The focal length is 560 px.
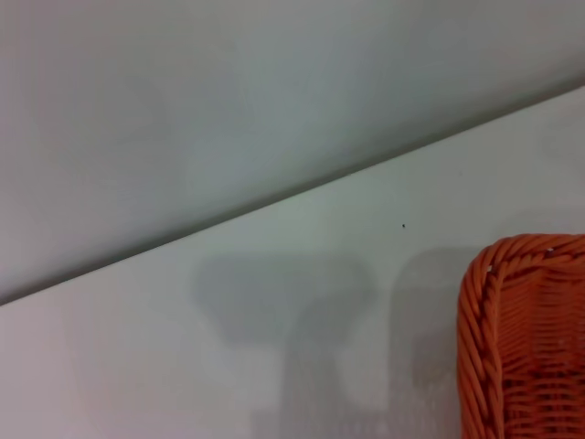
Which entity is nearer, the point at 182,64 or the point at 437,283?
the point at 182,64

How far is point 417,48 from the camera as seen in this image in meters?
0.307

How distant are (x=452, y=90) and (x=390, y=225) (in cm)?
9.4

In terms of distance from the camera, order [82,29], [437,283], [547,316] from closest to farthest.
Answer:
1. [82,29]
2. [547,316]
3. [437,283]

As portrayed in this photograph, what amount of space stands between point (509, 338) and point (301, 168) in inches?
6.36

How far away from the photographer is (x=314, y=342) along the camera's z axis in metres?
0.315

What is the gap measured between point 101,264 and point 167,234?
4.8cm

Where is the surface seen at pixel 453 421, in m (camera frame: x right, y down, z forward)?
(0.086, 0.103, 0.290)

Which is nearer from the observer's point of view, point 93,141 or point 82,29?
point 82,29

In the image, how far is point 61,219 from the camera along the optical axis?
32.2 centimetres

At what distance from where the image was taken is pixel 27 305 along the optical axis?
0.344 meters

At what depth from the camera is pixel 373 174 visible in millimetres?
365

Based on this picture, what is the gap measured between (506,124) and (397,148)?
0.072 metres

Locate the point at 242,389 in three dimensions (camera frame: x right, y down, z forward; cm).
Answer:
(-2.4, 9.1, 30.6)

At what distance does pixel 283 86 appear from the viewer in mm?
296

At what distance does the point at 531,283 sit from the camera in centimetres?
25.1

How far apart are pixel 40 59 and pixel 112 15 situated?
36 millimetres

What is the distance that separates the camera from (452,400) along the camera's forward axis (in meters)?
0.295

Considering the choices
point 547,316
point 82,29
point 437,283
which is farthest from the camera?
point 437,283

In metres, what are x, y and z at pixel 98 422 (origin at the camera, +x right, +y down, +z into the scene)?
(-0.102, 0.109, 0.305)

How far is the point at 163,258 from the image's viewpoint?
0.349 metres

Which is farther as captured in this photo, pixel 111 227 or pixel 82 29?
pixel 111 227

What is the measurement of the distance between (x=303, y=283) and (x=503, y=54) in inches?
7.23
